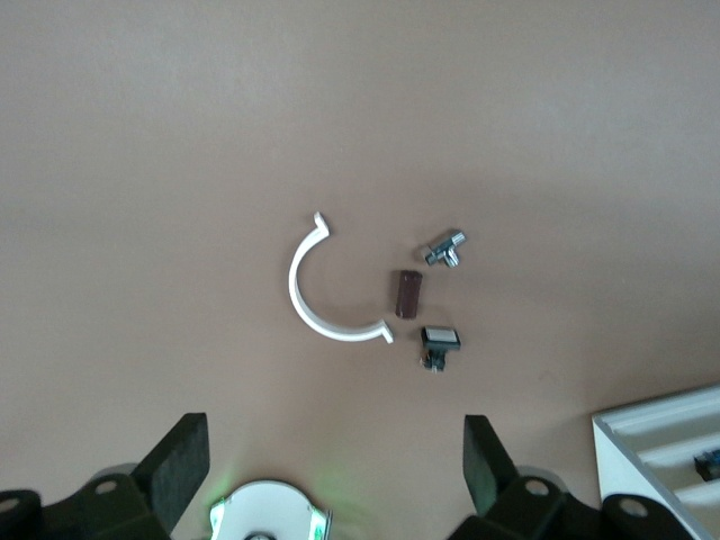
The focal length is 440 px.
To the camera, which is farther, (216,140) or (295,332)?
(295,332)

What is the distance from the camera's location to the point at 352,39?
1.620ft

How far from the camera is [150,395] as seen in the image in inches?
25.23

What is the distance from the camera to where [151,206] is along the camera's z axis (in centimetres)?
54.9

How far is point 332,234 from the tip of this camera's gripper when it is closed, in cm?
42.2

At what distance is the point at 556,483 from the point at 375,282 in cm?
48.7

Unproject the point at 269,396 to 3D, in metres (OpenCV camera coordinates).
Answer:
(-0.140, 0.181, 0.648)

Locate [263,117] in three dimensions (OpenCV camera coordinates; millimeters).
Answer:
(-119, -188, 518)

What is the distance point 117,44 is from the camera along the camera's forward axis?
0.49m

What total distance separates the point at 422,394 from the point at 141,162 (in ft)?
1.63

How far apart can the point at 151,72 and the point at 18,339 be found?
1.360 ft

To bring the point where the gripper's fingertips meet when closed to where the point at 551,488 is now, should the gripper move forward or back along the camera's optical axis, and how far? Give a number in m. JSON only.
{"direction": "back", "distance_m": 0.060}

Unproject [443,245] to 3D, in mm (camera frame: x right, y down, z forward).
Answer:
(103, -37, 559)

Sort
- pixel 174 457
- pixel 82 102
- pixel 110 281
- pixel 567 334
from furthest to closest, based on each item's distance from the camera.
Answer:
pixel 567 334 > pixel 110 281 > pixel 82 102 > pixel 174 457

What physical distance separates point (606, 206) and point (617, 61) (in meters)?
0.17

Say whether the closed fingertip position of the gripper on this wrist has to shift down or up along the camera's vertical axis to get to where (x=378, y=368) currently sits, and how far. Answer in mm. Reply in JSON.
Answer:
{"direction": "down", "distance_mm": 75}

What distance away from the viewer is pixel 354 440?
680 millimetres

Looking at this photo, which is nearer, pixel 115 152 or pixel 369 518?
pixel 115 152

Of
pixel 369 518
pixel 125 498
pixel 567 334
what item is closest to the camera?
pixel 125 498

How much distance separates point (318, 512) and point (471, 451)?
66.3 cm

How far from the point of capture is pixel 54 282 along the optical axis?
0.58 m

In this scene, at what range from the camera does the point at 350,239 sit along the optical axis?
57.2 centimetres

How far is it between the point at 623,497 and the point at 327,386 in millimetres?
567

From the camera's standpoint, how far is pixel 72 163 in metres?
0.53

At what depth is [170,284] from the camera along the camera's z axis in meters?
0.58

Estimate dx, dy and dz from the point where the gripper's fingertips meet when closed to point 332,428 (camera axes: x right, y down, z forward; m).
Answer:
(-0.038, 0.174, 0.506)

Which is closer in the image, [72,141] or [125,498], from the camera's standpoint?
[125,498]
